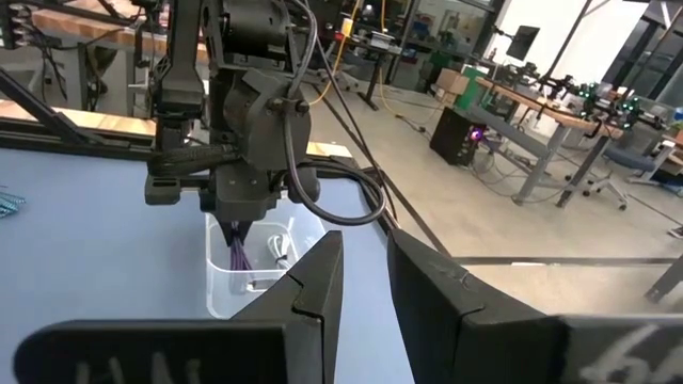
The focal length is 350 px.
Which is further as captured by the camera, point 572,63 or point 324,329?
point 572,63

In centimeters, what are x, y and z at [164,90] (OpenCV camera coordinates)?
(-26.8, -15.1, 52.9)

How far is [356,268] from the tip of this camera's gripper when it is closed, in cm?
40.1

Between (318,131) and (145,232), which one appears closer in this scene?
(145,232)

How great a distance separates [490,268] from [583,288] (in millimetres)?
657

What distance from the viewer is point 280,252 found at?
0.469 metres

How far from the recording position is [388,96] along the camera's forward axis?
5.055m

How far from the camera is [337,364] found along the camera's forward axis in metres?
0.361

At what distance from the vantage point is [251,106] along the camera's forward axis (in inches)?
10.30

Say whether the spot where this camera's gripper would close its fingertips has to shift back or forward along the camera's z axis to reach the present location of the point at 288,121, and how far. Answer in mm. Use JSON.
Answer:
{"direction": "forward", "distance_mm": 166}

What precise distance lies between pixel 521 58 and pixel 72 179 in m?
4.012

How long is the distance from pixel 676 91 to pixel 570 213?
7.479 feet

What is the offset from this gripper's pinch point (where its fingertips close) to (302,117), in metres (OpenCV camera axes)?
(-0.041, -0.076, 0.174)

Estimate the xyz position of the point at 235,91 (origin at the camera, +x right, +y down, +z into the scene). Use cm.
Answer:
(-8.4, -7.8, 27.9)

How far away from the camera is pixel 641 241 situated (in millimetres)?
3090

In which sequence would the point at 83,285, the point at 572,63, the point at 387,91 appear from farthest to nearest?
1. the point at 387,91
2. the point at 572,63
3. the point at 83,285

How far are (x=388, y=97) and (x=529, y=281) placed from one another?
11.509 ft

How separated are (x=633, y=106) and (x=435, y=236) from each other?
2327 millimetres

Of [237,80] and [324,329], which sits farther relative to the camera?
[237,80]

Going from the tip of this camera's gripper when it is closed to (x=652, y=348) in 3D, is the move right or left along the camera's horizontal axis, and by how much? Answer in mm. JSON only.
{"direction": "right", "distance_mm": 21}

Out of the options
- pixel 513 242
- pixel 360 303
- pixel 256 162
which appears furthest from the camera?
pixel 513 242

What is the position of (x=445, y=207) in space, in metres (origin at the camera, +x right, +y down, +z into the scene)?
(0.809, 0.145, 2.639)

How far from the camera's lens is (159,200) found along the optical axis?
1.113 feet

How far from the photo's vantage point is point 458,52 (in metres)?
5.098

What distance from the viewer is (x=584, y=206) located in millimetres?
3459

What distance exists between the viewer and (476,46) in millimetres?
5063

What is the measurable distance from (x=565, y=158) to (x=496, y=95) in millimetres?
993
